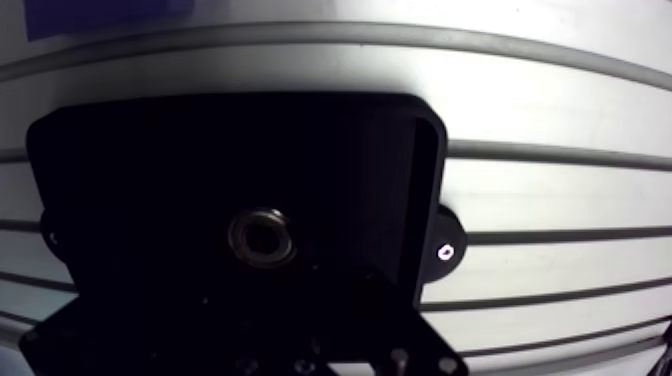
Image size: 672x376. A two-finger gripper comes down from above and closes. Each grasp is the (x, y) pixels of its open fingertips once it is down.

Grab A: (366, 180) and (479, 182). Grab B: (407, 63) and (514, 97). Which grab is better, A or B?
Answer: A

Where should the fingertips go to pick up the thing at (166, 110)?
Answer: [[400, 172], [450, 176]]

